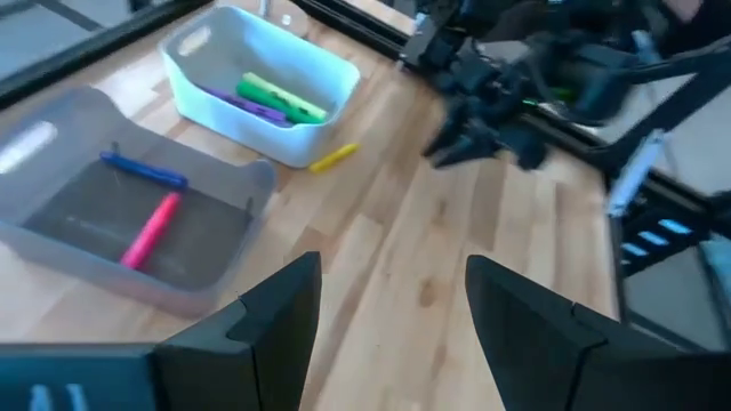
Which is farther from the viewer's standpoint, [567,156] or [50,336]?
[567,156]

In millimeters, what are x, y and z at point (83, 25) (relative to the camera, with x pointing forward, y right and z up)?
(1646, -1278, 823)

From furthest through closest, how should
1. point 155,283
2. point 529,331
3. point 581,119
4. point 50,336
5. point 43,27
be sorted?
point 43,27
point 581,119
point 50,336
point 155,283
point 529,331

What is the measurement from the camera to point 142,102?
429 millimetres

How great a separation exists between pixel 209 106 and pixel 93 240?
176 mm

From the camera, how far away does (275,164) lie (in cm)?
44.1

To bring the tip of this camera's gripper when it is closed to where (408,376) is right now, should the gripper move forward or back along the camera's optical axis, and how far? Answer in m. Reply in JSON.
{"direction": "forward", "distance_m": 0.239}

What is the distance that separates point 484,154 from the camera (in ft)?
1.48

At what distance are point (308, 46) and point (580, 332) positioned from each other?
475 mm

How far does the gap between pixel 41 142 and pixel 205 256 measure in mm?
162

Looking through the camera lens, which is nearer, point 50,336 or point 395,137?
point 50,336

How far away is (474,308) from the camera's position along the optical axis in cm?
10.0

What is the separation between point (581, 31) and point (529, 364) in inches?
16.98

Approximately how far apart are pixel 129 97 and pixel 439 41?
470mm

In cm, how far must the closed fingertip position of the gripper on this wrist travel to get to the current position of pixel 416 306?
30.0

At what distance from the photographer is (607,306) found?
483 millimetres

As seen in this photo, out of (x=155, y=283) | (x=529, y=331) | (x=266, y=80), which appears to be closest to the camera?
(x=529, y=331)

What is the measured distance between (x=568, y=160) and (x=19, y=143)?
737mm

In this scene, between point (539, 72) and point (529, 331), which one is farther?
point (539, 72)

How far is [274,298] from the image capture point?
7.4 centimetres

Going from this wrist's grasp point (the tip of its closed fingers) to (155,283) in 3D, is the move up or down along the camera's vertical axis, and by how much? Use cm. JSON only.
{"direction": "down", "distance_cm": 3.3}

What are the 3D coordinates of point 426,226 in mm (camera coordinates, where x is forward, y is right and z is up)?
(462, 73, -22)

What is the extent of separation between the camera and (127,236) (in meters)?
0.34

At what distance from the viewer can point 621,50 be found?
39.6cm

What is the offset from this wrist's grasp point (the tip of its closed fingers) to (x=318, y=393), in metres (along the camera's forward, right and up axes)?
(0.206, -0.053, -0.139)

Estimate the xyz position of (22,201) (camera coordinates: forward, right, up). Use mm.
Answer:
(306, -289, 6)

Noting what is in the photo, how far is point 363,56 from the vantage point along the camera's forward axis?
2.094 ft
